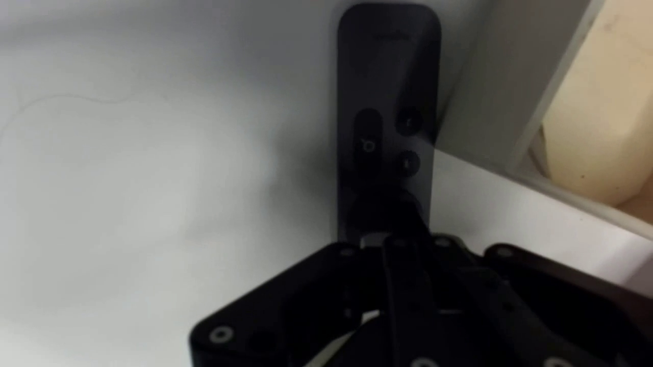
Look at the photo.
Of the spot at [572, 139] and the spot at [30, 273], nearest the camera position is the spot at [30, 273].
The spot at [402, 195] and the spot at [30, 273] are 17.1 cm apart.
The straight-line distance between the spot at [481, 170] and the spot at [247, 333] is 14.8 cm.
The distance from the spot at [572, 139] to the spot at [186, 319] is 21.5 cm.
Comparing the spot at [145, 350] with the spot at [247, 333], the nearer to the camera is the spot at [247, 333].
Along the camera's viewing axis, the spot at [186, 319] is 18.5 cm out.
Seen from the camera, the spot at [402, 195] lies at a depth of 17.5 cm.
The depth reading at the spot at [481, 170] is 19.1 cm.
